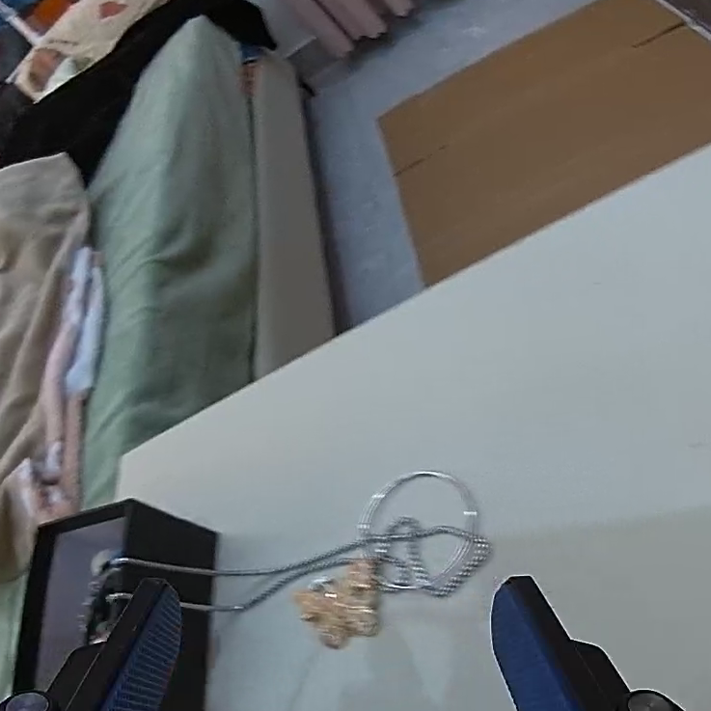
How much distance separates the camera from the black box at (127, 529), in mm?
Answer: 263 millimetres
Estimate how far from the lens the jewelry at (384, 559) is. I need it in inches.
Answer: 10 inches
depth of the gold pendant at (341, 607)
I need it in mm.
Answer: 245 millimetres
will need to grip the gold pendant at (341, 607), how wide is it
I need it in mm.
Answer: 26 millimetres
